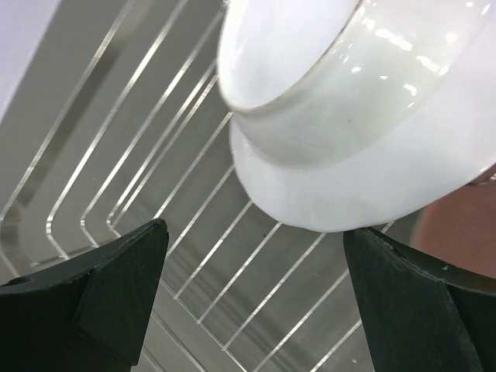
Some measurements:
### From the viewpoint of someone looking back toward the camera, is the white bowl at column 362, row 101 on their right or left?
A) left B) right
A)

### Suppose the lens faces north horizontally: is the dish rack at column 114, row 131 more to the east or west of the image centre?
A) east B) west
B)

